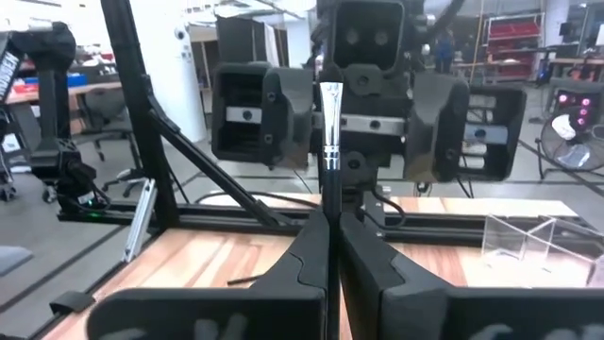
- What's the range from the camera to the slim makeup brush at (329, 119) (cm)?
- It's about 10.0 cm away.
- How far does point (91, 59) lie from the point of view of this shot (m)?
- The depth is 3.583 m.
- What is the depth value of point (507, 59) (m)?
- Roughly 3.792 m.
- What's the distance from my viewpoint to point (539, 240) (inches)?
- Around 14.8 in.
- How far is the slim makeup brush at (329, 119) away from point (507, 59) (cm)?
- That's roughly 469.4 cm.
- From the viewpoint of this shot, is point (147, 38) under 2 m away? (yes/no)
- no
